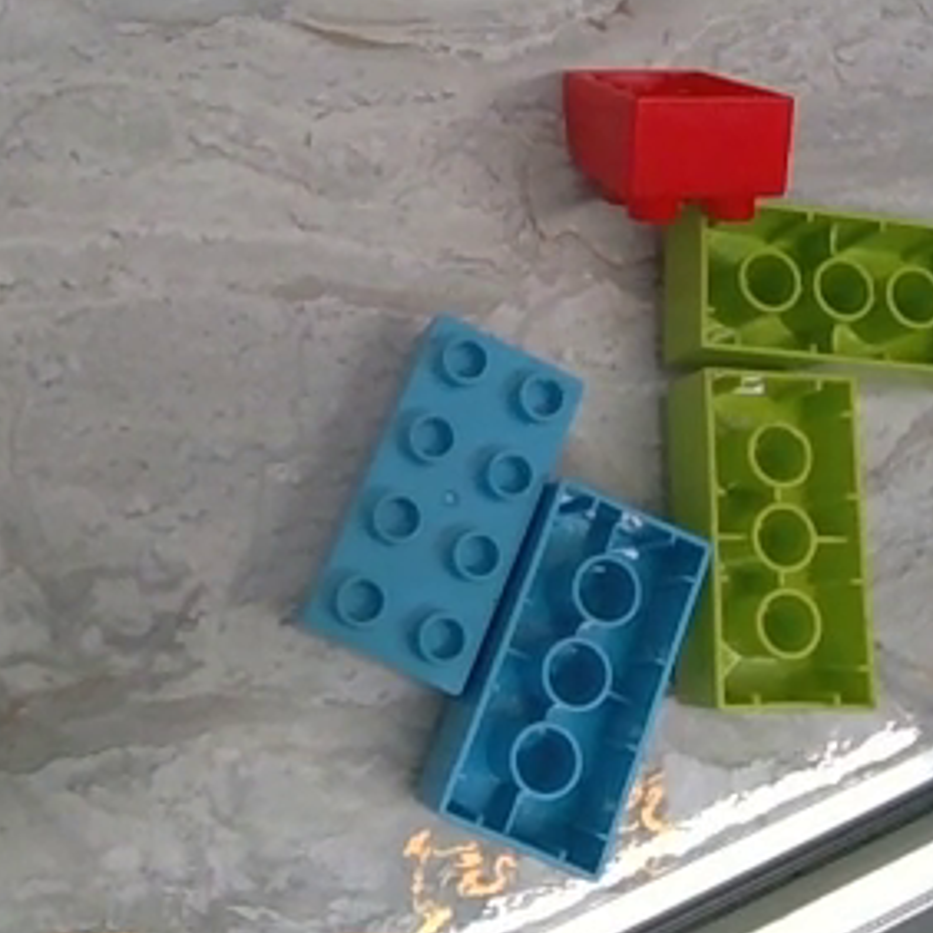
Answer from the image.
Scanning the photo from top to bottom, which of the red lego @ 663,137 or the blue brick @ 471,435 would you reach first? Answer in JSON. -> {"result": "the red lego"}
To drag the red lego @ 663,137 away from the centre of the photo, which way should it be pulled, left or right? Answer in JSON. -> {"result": "right"}
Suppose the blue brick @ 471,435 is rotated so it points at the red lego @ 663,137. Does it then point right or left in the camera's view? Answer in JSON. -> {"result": "right"}
